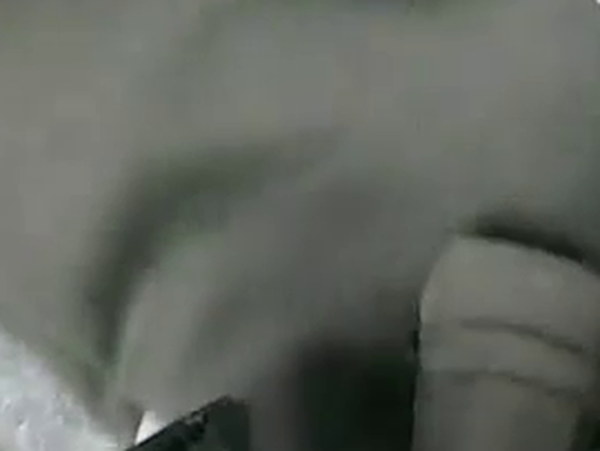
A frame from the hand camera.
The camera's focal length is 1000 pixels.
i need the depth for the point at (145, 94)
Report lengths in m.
roughly 0.144 metres
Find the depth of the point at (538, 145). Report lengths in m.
roughly 0.151 metres
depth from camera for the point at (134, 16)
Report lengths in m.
roughly 0.142 metres
